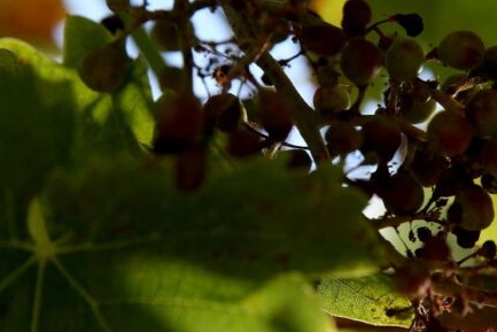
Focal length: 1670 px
Query: Any idea how wide the grape seen at (177, 122) is? A rough figure will do.
Result: 15 millimetres
Query: Work out how far the grape seen at (177, 122) is from the camera's viewpoint. A rough figure will do.
Result: 394 millimetres
